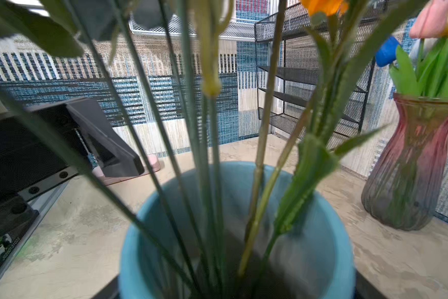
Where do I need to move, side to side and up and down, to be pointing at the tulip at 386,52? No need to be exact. 0.23 meters to the right; 0.10 meters up
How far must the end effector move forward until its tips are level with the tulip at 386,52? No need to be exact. 0.24 meters
